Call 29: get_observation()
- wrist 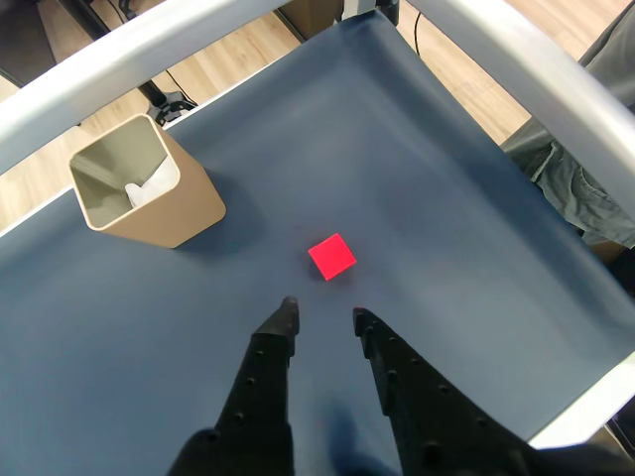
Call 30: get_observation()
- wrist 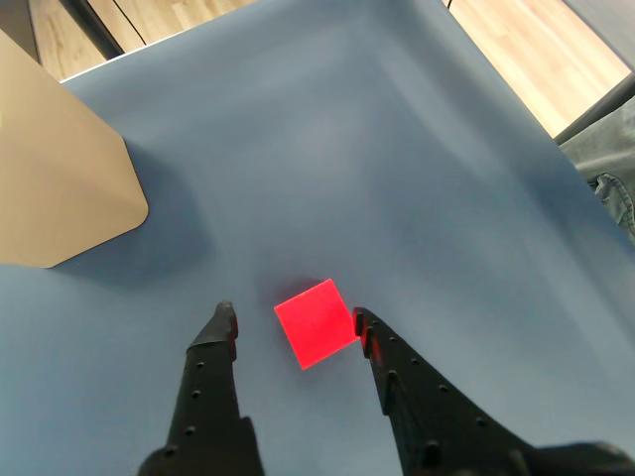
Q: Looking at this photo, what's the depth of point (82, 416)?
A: ~7.2 in
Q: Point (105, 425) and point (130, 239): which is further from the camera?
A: point (130, 239)
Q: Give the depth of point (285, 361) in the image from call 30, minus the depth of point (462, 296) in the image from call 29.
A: -1.5 in
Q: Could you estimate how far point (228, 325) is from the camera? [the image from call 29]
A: ~9.6 in
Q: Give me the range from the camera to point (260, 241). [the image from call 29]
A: ~10.2 in
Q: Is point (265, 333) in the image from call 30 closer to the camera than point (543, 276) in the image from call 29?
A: yep
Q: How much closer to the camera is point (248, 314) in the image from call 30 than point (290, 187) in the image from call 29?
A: 2.6 in
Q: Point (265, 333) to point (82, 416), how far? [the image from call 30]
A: ~4.1 in
